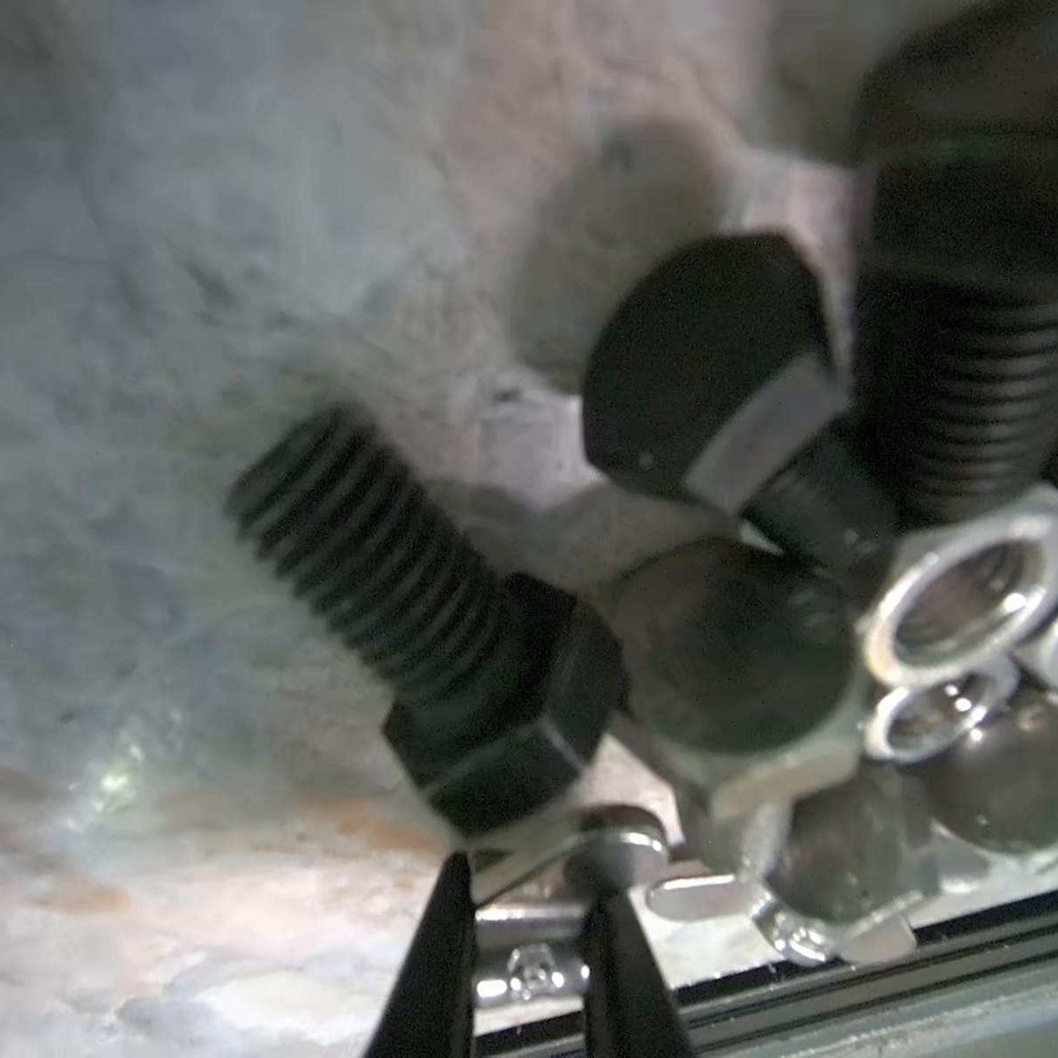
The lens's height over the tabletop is 1.9 inches.
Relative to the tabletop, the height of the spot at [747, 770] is 0.9 inches.
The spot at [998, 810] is 0.7 inches above the tabletop.
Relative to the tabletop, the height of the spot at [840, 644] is 0.6 inches.
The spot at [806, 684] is 0.7 inches above the tabletop.
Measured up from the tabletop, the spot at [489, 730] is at 0.7 inches.
